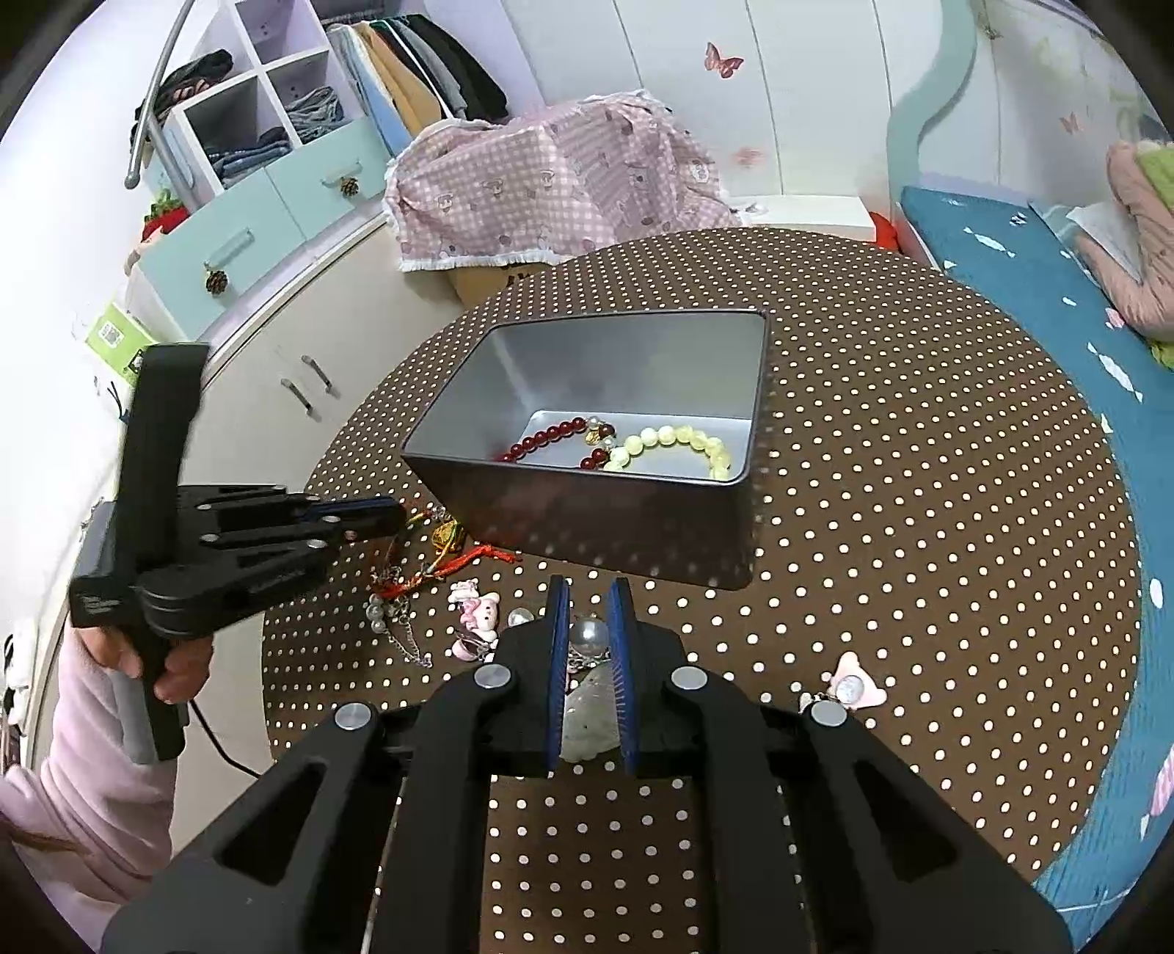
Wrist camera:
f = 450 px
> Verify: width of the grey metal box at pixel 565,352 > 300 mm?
no
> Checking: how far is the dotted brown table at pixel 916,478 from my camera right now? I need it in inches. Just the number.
6.7
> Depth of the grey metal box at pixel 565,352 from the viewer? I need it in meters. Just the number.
0.230
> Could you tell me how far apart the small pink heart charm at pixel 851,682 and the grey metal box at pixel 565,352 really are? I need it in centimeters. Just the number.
20.0
